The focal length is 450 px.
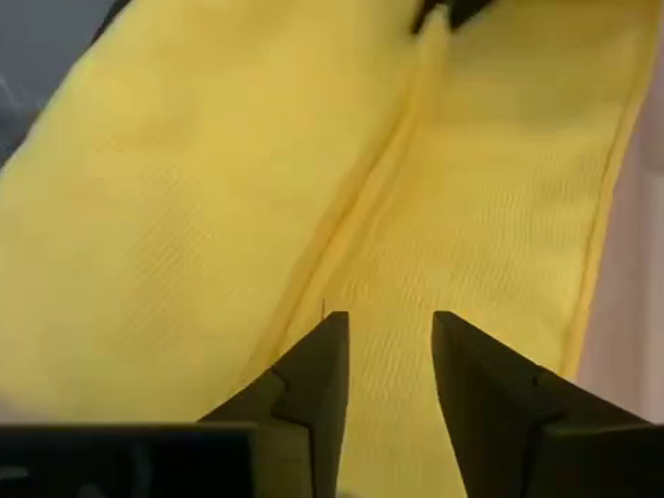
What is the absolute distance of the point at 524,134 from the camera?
0.17 metres

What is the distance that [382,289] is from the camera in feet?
0.47

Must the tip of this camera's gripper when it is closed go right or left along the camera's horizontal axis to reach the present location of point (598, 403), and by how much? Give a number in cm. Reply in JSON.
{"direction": "right", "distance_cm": 2.2}

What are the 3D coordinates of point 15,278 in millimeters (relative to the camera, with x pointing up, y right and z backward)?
(-9, -90, -132)

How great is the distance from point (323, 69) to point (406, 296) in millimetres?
89

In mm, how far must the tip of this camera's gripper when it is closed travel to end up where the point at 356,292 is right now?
37

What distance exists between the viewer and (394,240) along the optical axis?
152 millimetres

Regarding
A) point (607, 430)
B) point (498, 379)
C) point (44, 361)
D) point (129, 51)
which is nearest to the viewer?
point (607, 430)

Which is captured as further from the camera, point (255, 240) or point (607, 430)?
point (255, 240)

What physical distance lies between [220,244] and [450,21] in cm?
12.0

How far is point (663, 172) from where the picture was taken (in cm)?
17.5

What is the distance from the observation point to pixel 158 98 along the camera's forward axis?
0.15 m

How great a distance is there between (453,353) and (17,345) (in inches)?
4.71

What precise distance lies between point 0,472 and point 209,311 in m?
0.10

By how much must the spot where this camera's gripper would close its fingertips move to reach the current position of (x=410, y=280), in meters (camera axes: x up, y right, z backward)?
(0.009, 0.010, -0.038)

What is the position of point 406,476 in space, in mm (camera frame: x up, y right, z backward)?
(-65, 21, -127)

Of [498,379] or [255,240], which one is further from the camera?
[255,240]

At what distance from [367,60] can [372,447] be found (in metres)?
0.14

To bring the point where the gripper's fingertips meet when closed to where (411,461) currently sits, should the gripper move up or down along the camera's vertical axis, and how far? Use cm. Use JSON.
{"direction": "down", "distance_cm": 4.3}

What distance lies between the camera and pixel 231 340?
134 mm

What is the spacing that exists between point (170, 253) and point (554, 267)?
126 mm

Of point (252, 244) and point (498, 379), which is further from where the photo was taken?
point (252, 244)

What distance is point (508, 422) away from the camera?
0.06 meters

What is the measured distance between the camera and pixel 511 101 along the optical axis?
176 millimetres

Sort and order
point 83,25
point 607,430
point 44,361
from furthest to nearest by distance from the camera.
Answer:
point 83,25 → point 44,361 → point 607,430

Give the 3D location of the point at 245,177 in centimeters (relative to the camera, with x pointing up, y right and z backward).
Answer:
(2.3, -2.8, -14.9)

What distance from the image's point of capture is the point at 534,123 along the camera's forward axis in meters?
0.17
